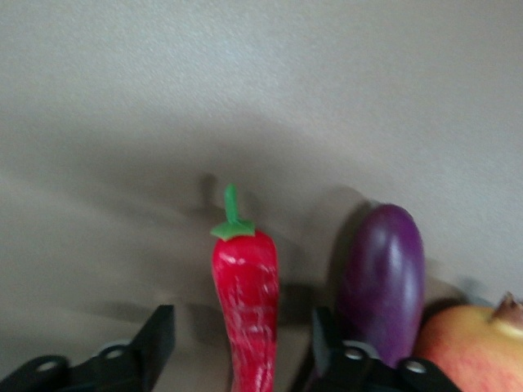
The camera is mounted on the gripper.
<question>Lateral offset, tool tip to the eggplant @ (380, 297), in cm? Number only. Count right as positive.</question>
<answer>+6.1</answer>
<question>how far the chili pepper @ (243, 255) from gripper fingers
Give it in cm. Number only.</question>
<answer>4.5</answer>
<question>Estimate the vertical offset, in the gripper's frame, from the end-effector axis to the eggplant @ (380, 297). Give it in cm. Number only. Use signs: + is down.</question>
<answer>-2.2</answer>
